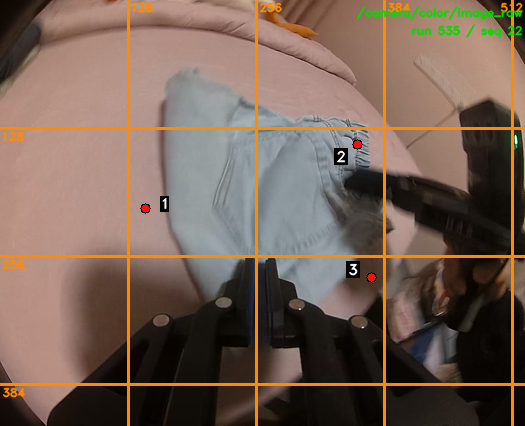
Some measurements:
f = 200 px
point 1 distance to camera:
13 centimetres
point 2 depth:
20 centimetres
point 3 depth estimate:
22 centimetres
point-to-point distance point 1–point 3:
26 centimetres
